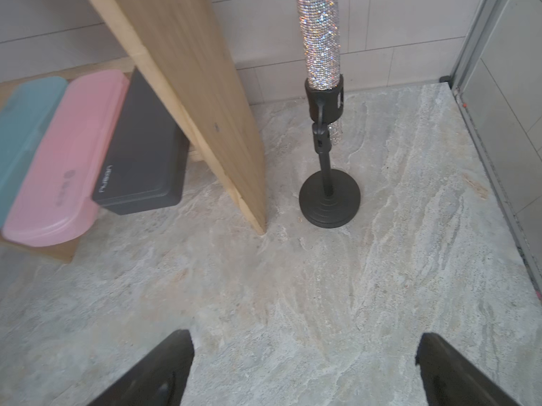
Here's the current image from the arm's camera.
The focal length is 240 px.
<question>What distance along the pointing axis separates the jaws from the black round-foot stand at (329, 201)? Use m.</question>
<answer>That'd be 0.321 m.</answer>
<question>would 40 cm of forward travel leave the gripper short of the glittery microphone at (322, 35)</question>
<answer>no</answer>
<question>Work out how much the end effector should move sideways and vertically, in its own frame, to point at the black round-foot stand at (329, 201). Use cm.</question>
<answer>Move 4.2 cm right and 9.6 cm down.</answer>
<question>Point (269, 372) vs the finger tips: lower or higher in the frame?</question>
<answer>Point (269, 372) is lower in the frame.</answer>
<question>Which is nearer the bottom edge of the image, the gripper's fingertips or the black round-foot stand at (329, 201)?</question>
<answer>The gripper's fingertips are closer to the bottom edge than the black round-foot stand at (329, 201).</answer>
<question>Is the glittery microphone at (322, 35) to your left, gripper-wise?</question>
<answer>no</answer>
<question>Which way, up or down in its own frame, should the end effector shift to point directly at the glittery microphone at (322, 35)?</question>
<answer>It's up in the gripper's frame.</answer>
